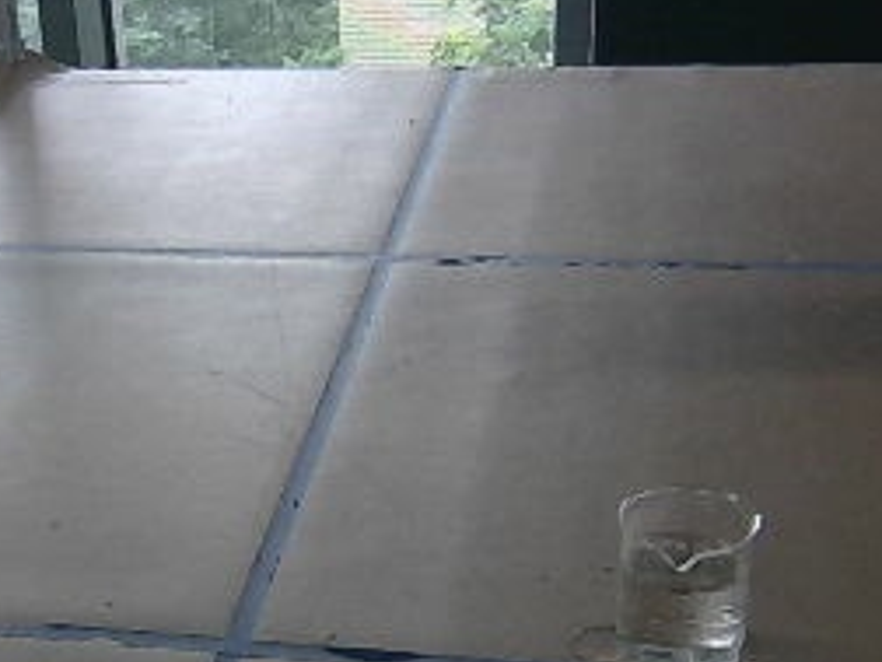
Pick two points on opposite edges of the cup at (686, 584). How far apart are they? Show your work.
Actual size ≈ 4.4 cm
Endpoints: (622, 582), (748, 586)
Apparent size = √((748 - 622)² + (586 - 582)²) = 126 px
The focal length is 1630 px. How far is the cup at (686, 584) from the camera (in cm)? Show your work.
Depth = focal length · actual size / apparent size = 1630 · 4.4 / 126 = 56.9 cm
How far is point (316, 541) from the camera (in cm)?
68.7
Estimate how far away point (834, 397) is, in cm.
77.3
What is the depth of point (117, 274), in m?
0.946
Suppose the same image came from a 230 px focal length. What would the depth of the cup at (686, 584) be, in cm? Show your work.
Depth = focal length · actual size / apparent size = 230 · 4.4 / 126 = 8.0 cm
